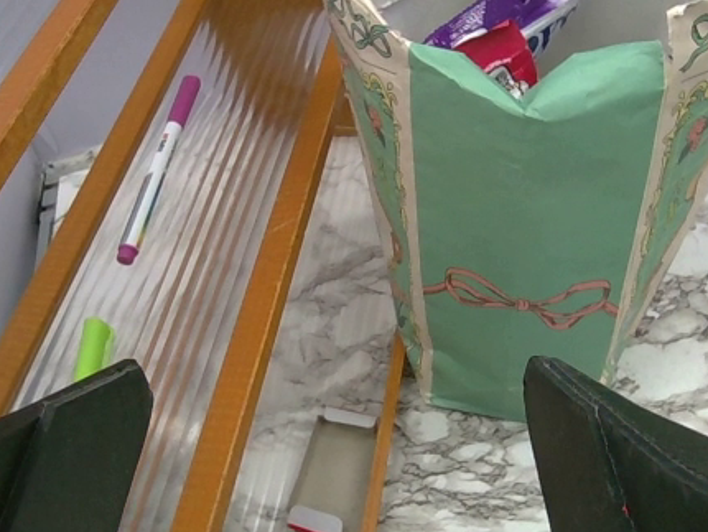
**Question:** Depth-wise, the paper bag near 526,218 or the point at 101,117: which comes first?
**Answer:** the paper bag near 526,218

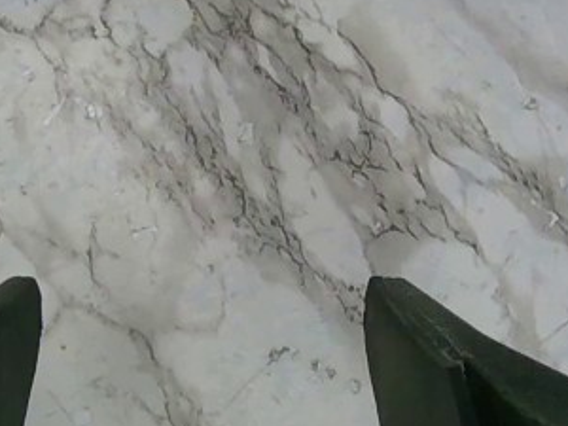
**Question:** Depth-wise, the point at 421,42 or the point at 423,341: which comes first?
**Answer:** the point at 423,341

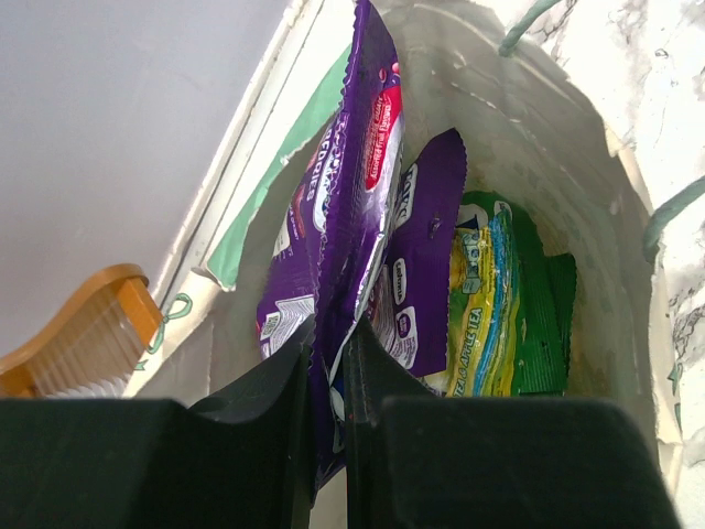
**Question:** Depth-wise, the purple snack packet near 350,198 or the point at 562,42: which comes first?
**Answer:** the purple snack packet near 350,198

